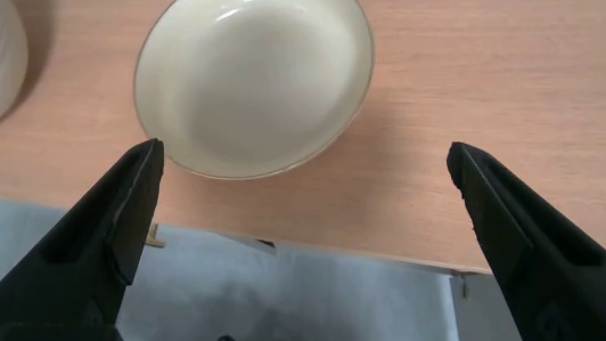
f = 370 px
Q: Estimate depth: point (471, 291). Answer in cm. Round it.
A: 61
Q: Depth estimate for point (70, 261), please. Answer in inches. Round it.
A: 3
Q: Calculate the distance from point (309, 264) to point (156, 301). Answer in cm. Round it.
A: 40
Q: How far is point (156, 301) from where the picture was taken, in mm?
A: 929
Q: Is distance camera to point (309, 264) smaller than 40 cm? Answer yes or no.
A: no
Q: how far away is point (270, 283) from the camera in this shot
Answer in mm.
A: 889
